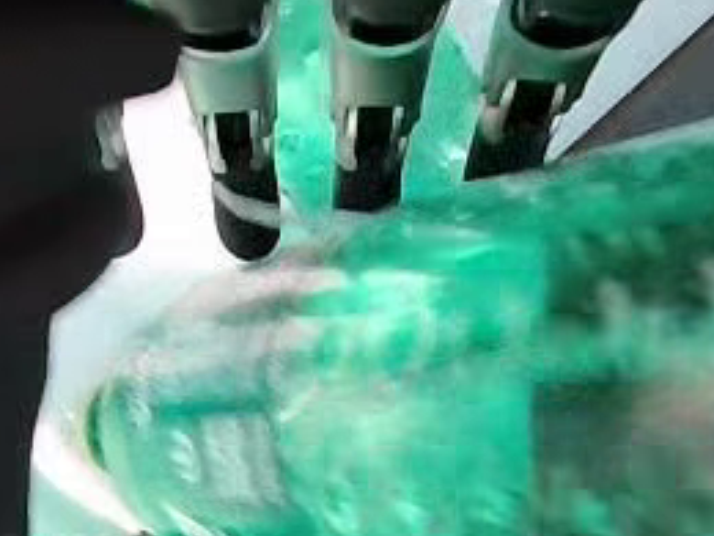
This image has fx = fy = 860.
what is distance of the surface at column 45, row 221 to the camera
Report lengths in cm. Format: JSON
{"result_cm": 6}
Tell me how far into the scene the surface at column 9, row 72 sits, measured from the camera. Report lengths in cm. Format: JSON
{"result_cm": 5}
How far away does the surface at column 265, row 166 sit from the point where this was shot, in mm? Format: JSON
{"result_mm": 174}
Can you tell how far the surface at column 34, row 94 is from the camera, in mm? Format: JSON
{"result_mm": 52}
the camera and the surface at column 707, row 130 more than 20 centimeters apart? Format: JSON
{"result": false}
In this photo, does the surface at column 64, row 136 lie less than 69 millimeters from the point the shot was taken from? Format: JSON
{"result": true}
